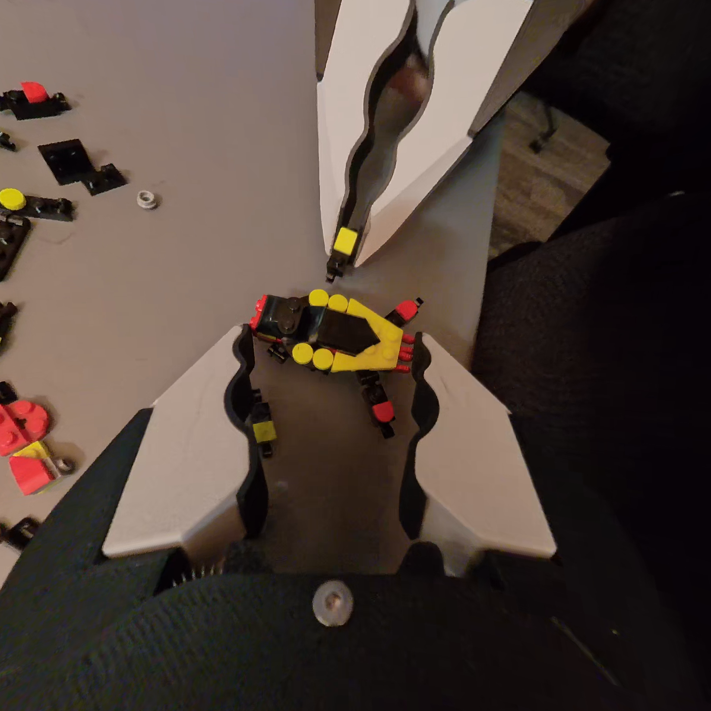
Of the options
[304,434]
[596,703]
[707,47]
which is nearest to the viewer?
[596,703]

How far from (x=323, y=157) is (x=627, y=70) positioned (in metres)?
0.217

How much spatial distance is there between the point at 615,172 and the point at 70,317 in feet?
1.333

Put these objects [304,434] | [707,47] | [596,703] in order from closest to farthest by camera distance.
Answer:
1. [596,703]
2. [304,434]
3. [707,47]

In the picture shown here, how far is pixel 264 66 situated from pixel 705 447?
27.9 centimetres

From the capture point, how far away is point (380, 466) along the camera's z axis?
0.157 m

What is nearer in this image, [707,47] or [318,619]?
[318,619]

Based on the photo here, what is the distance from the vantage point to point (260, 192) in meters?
0.180

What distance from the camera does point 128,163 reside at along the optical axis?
160 millimetres

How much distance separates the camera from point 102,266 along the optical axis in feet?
0.467

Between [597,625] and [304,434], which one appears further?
[304,434]

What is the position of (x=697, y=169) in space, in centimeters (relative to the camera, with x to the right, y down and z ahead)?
(22.1, -12.0, 24.2)

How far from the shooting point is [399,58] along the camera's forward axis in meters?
0.139

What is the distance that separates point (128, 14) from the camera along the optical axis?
185 mm

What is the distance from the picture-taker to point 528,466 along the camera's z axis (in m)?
0.078

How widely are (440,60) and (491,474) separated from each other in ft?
0.459

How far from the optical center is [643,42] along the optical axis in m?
0.216

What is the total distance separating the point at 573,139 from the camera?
167.1 centimetres

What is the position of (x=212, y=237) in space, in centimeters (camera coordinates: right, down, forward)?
(-6.9, -5.5, 16.3)

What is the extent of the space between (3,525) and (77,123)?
0.559 feet

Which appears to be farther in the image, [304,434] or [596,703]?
[304,434]

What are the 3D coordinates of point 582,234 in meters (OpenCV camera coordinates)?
(0.133, -0.071, 0.216)

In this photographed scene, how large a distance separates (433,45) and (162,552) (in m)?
0.170
